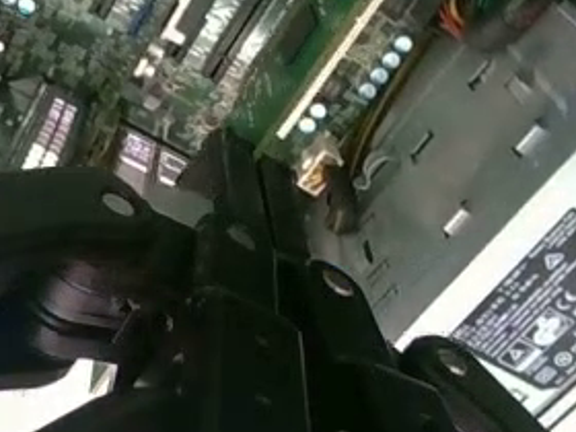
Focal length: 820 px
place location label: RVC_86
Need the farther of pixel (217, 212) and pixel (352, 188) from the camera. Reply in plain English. I think pixel (352, 188).
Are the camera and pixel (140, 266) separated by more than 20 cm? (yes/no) No.
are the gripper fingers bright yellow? no, they're black
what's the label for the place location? RVC_86
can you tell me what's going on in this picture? a black gripper is reaching into what looks like an open computer, with a green circuit board, some wires and a grey metal panel in view.
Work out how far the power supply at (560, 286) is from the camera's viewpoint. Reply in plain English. The camera is 29.0 cm from the power supply at (560, 286).
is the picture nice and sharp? no, it's fairly soft and blurry, so the small print is hard to read.
